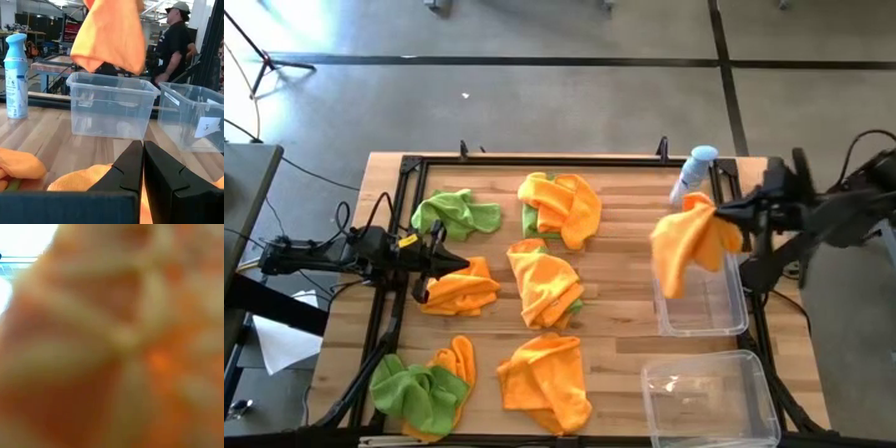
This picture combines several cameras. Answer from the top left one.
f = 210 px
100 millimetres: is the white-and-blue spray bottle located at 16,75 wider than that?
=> nope
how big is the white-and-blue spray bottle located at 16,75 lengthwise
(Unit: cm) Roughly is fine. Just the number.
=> 24
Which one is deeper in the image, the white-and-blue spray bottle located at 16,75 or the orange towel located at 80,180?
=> white-and-blue spray bottle
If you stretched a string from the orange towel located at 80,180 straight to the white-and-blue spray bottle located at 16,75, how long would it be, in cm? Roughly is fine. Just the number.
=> 41
